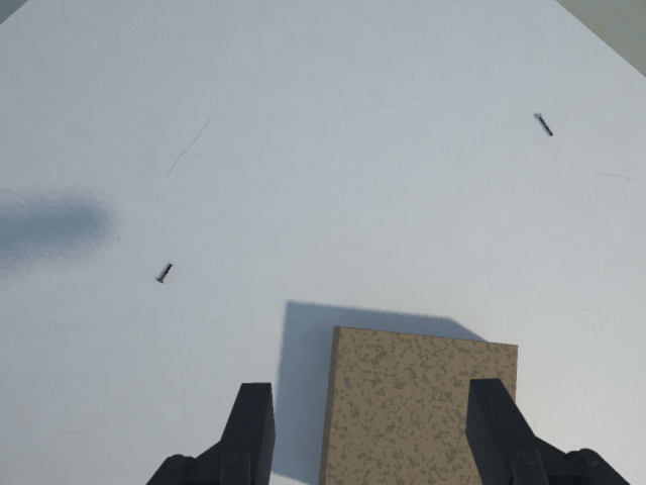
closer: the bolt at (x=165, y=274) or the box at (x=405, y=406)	the box
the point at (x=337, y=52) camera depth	492 mm
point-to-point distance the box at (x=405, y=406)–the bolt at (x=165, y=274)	225 mm
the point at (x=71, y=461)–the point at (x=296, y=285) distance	231 mm
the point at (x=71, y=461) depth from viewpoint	429 mm
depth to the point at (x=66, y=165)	464 mm
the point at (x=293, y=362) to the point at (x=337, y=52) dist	285 mm
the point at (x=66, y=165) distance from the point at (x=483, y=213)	374 mm
